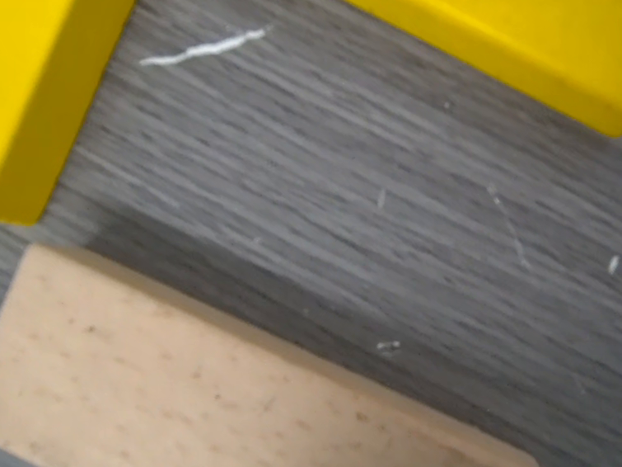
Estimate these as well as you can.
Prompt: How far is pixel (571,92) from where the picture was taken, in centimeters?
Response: 8.3 cm

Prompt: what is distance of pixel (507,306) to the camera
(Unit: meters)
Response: 0.092 m

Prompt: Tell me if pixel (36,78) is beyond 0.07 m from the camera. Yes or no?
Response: yes

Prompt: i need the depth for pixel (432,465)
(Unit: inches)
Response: 3.1 in

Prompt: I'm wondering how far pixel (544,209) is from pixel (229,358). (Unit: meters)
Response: 0.058 m

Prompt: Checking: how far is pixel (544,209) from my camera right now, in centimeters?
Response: 9.2 cm

